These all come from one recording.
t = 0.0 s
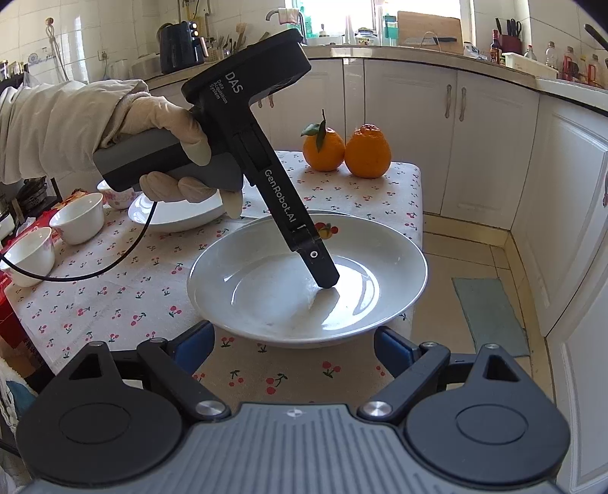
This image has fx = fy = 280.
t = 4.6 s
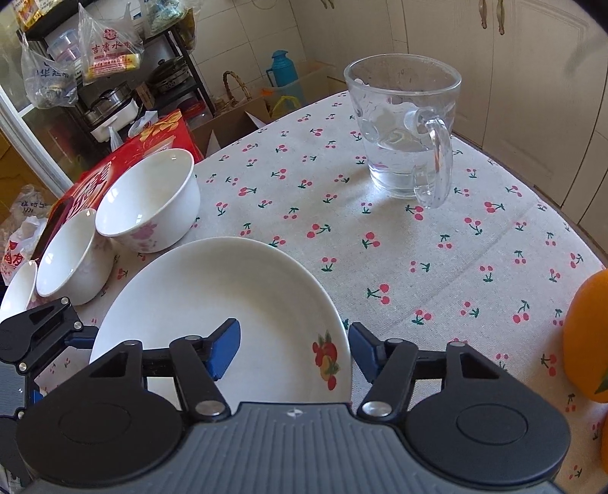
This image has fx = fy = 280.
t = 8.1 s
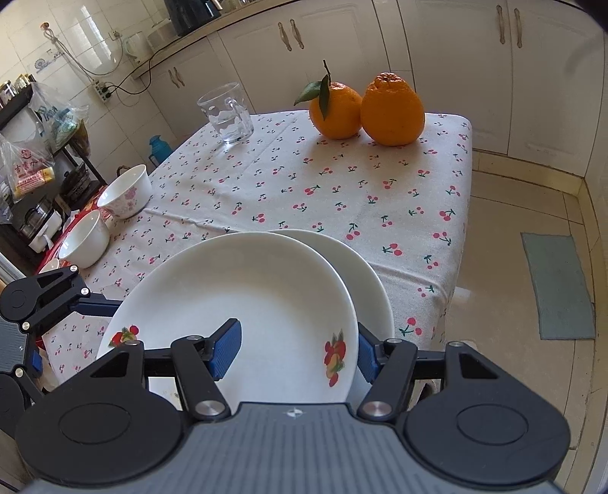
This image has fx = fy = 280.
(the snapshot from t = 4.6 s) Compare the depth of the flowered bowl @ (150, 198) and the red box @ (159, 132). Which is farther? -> the red box
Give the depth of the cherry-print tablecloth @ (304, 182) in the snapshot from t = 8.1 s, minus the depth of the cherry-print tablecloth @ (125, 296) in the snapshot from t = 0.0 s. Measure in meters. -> 0.060 m
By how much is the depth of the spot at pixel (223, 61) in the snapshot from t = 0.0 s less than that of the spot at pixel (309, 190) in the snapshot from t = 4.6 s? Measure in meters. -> 0.100 m
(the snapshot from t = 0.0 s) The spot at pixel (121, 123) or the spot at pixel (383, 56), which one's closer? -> the spot at pixel (121, 123)
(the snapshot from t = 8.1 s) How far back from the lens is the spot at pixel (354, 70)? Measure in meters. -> 0.912 m
